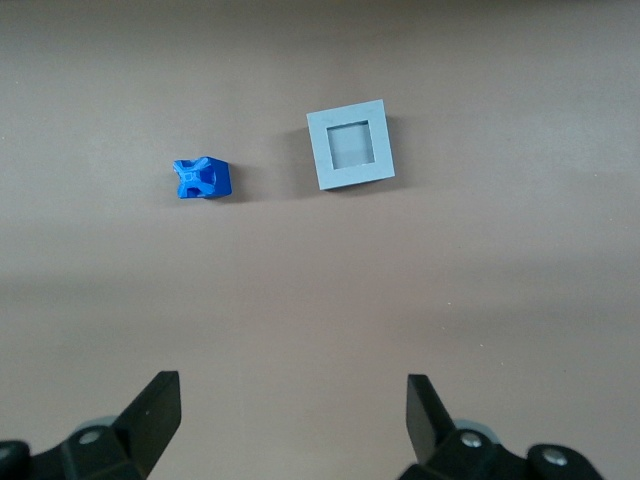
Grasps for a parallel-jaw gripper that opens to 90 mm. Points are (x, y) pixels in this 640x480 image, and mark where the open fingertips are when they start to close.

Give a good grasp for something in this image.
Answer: [[195, 154], [204, 203]]

